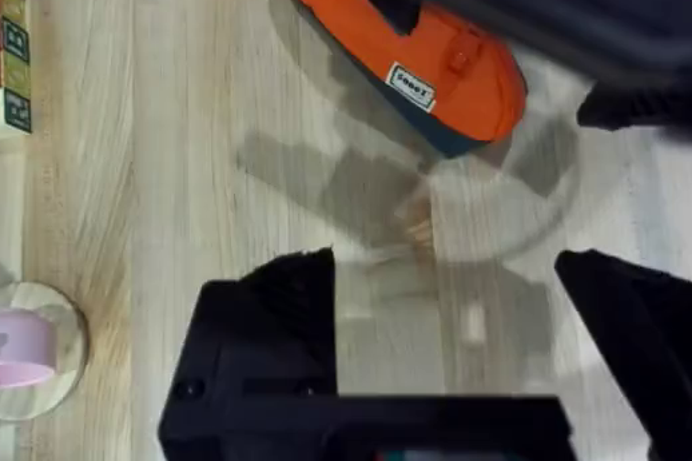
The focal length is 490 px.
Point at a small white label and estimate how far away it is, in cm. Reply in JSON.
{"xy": [408, 84], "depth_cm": 32.3}
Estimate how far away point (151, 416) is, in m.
0.355
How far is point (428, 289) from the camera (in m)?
0.347
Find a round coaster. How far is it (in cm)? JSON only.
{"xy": [22, 402], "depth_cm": 35.7}
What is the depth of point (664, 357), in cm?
14.8
